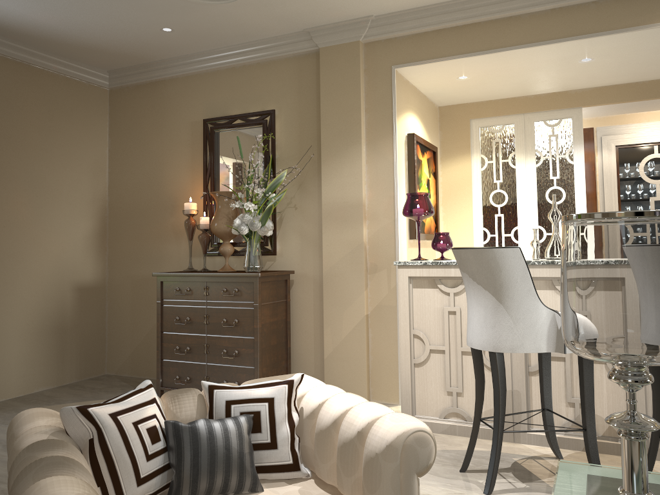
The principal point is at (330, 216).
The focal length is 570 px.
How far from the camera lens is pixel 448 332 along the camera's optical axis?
2917 millimetres

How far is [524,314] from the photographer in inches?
86.1

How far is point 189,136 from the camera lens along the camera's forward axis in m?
4.23

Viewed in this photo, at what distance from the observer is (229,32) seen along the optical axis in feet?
12.4

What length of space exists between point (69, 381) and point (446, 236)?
116 inches

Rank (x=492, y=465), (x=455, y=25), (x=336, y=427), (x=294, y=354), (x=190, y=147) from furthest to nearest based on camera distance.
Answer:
(x=190, y=147) > (x=294, y=354) > (x=455, y=25) > (x=492, y=465) > (x=336, y=427)

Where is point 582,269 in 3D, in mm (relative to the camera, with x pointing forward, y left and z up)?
(1099, -487, -102)

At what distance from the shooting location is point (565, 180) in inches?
163

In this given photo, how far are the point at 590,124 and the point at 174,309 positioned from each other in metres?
4.20

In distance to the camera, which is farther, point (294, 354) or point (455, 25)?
point (294, 354)

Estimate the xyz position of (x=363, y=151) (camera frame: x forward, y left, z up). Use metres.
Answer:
(3.58, -0.21, 0.41)

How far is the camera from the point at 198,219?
13.6 ft

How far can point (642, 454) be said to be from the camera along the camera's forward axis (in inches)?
43.7

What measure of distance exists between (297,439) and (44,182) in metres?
3.30

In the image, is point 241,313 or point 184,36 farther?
point 184,36

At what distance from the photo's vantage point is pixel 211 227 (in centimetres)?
374

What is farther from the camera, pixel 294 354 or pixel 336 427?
pixel 294 354

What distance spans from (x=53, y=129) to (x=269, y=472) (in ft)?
11.5

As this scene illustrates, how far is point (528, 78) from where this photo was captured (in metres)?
3.82

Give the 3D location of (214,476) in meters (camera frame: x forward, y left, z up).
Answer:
(1.30, 0.26, -0.59)

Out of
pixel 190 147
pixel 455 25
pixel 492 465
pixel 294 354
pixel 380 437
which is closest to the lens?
pixel 380 437

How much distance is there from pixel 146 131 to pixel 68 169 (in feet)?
2.06

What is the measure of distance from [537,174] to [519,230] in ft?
1.43
